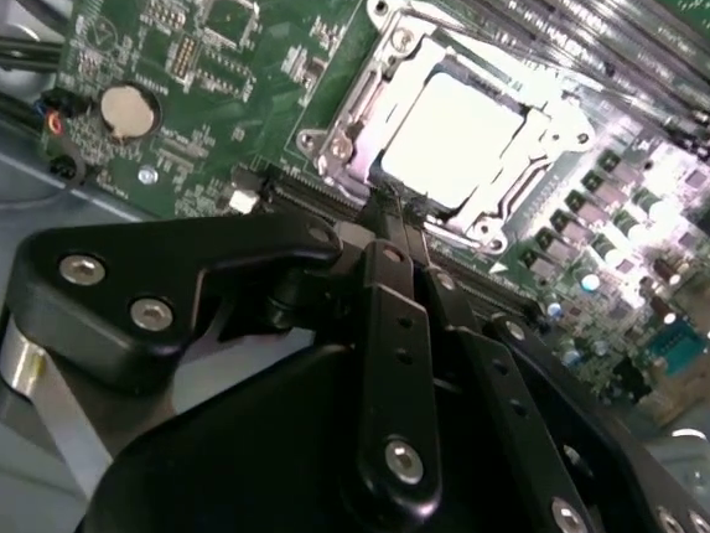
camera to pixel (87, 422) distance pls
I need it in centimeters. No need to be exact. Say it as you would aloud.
six centimetres
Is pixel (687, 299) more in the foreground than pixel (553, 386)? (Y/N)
N
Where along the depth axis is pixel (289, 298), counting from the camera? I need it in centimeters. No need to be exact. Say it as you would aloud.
eleven centimetres
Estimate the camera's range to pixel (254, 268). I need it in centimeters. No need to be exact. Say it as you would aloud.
ten centimetres
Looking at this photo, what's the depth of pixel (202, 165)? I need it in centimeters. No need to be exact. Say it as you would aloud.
twenty centimetres
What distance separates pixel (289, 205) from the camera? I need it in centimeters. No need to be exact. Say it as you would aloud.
twenty-one centimetres
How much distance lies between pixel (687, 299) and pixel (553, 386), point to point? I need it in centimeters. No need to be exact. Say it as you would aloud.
seventeen centimetres
